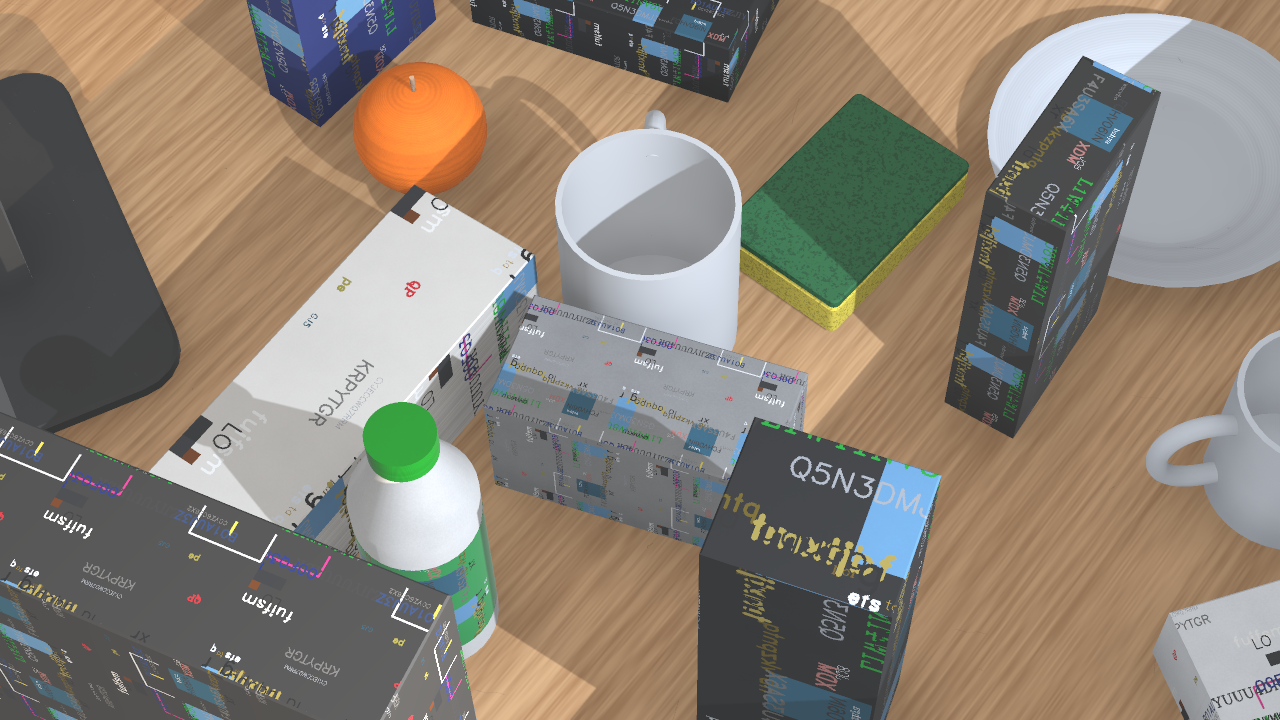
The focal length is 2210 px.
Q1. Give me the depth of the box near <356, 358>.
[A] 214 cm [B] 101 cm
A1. B

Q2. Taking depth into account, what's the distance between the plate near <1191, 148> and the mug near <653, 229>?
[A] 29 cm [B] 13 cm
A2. A

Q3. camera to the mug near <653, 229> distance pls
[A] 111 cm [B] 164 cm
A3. A

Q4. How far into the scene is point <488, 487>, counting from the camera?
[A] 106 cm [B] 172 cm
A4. A

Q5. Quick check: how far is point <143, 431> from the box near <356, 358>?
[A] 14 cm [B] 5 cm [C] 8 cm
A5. A

